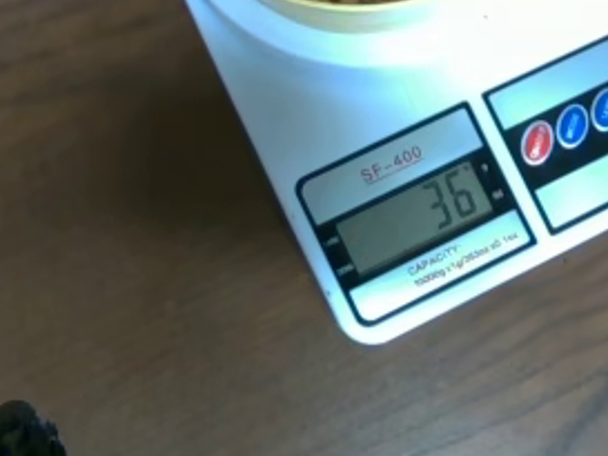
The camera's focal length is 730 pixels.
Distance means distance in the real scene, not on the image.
What distance separates pixel (x=159, y=127) from pixel (x=299, y=72)?
Answer:
60 millimetres
Looking at this photo, what's the depth of pixel (x=399, y=288)?
Answer:
244 millimetres
Ranking pixel (x=299, y=72) and pixel (x=18, y=439) by distance from the camera, which comes out farther?
Answer:
pixel (x=299, y=72)
Where along the depth axis is pixel (x=517, y=250), counting from the camera?
Answer:
245 millimetres
